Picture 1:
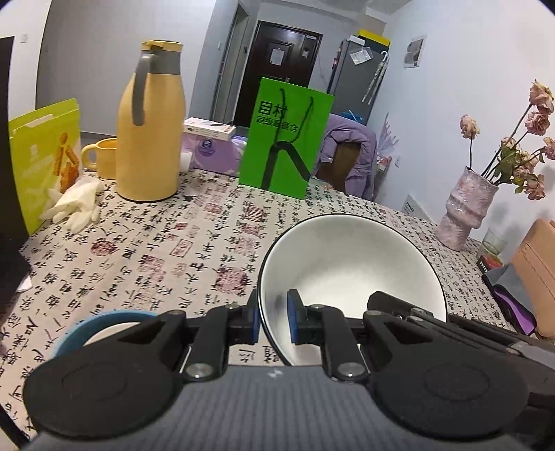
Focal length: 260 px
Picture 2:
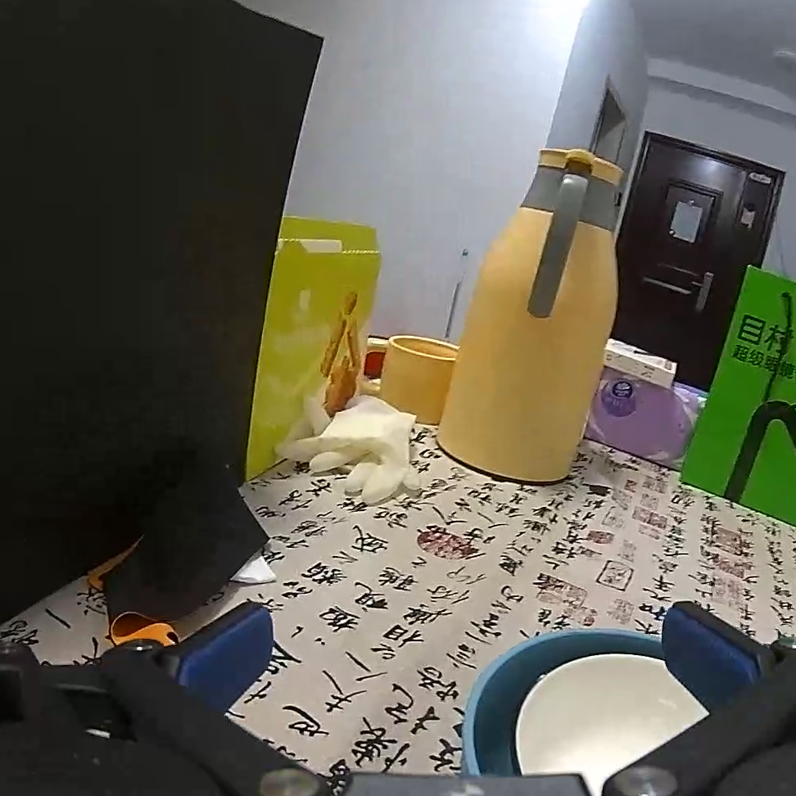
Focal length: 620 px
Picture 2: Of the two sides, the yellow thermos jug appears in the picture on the right.
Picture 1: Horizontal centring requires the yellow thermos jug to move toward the right.
